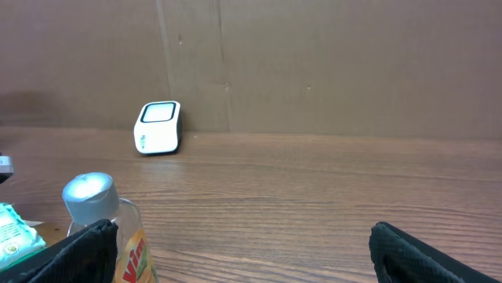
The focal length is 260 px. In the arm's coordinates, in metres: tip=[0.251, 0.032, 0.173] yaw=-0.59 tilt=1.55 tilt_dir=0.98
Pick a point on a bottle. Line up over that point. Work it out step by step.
Bottle: at (92, 203)
Spot straight below the gripper: below the picture
Error right in the picture ≈ -0.106 m
Error up in the picture ≈ 0.061 m
Picture right, in the arm's axes = (cos(yaw), sin(yaw)) = (cos(-0.59), sin(-0.59)) = (0.831, -0.556)
Picture up, in the arm's axes = (-sin(yaw), cos(yaw)) = (0.556, 0.831)
Move = error right × picture right + error up × picture up = -0.106 × (0.831, -0.556) + 0.061 × (0.556, 0.831) = (-0.054, 0.110) m
New position = tip + move = (0.251, 0.032) + (-0.054, 0.110) = (0.197, 0.142) m
Length of the move = √((-0.054)² + 0.110²) = 0.123 m
Lined up before the move (within 0.02 m)? 0.123 ≥ 0.02, so no
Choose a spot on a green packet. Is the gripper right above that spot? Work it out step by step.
Green packet: at (21, 242)
Spot straight below the gripper: below the picture
Error right in the picture ≈ -0.271 m
Error up in the picture ≈ 0.139 m
Picture right, in the arm's axes = (cos(yaw), sin(yaw)) = (cos(-0.59), sin(-0.59)) = (0.831, -0.556)
Picture up, in the arm's axes = (-sin(yaw), cos(yaw)) = (0.556, 0.831)
Move = error right × picture right + error up × picture up = -0.271 × (0.831, -0.556) + 0.139 × (0.556, 0.831) = (-0.148, 0.266) m
New position = tip + move = (0.251, 0.032) + (-0.148, 0.266) = (0.103, 0.298) m
Length of the move = √((-0.148)² + 0.266²) = 0.304 m
Lined up (within 0.02 m)? 0.304 ≥ 0.02, so no
